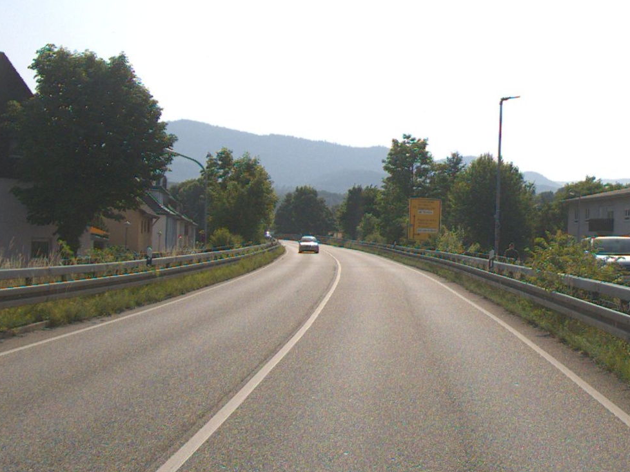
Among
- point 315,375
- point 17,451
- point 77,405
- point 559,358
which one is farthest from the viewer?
point 559,358

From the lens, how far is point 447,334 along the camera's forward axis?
1620 cm

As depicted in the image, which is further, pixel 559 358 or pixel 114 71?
pixel 114 71

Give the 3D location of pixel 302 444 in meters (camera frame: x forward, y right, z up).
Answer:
(7.83, -0.09, -1.49)

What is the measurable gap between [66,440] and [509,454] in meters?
3.37

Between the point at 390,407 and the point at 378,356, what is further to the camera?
the point at 378,356

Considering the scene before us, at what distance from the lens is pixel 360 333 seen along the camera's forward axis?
16.5 metres

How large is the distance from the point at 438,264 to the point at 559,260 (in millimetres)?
25780

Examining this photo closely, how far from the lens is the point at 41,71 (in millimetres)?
59094

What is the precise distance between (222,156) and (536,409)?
70.2 m

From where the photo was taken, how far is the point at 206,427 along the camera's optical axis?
8443 millimetres

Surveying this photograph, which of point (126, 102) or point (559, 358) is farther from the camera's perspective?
point (126, 102)

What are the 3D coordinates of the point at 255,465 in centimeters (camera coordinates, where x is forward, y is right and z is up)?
(708, -39, -148)

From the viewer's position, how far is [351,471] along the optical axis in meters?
6.79

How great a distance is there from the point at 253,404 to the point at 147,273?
690 inches

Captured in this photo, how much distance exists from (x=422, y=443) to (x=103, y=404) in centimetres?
346

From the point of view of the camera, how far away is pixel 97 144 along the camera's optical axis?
2293 inches

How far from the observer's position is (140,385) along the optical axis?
36.2 ft

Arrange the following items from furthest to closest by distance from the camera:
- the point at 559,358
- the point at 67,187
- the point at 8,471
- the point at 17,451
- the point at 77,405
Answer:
the point at 67,187 > the point at 559,358 > the point at 77,405 > the point at 17,451 > the point at 8,471

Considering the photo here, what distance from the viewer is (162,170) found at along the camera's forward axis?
60.7 metres

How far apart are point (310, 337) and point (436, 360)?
345 cm

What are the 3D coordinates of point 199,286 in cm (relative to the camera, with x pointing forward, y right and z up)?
(3187, -342, -145)

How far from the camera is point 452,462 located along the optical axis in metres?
7.05
